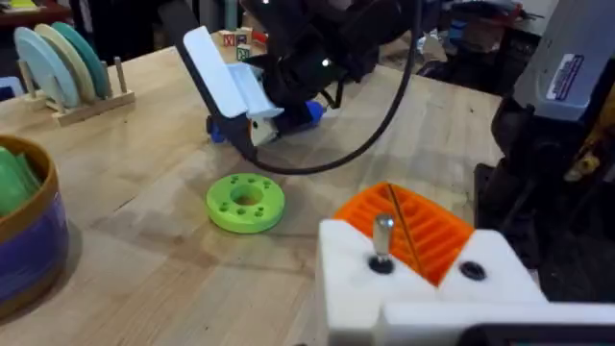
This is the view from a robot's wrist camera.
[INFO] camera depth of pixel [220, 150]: 50.5 cm
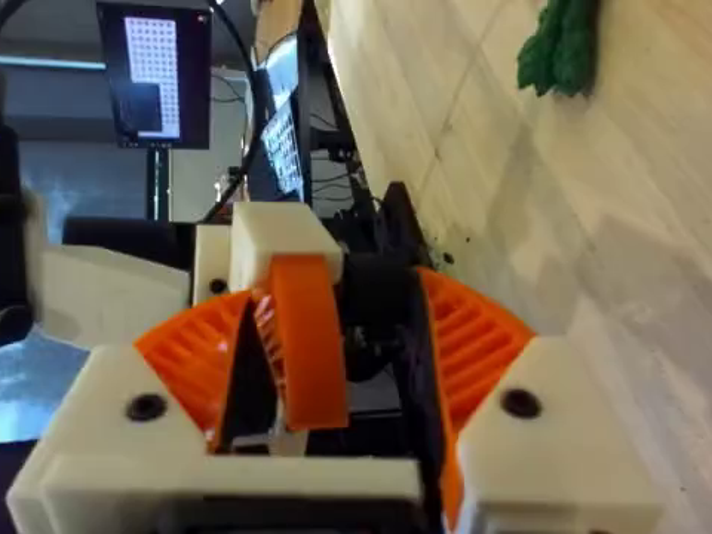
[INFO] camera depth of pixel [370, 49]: 58.0 cm
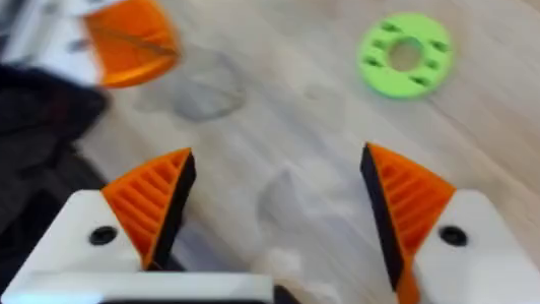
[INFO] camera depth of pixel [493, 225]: 11.7 cm
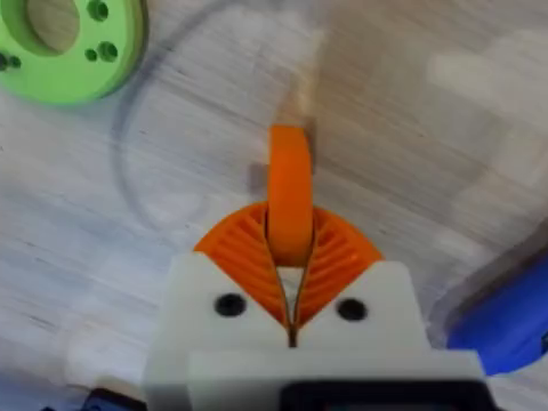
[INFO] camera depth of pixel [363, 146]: 24.6 cm
